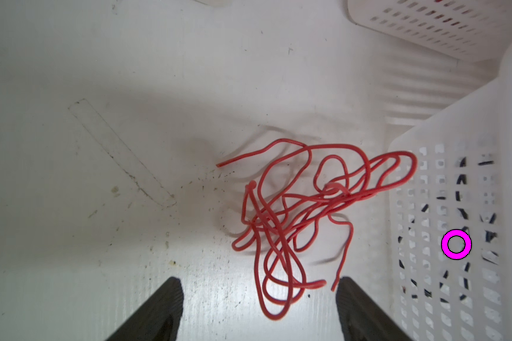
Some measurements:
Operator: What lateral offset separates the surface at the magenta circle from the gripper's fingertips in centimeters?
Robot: 13.3cm right
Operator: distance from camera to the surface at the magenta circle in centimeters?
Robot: 13.2cm
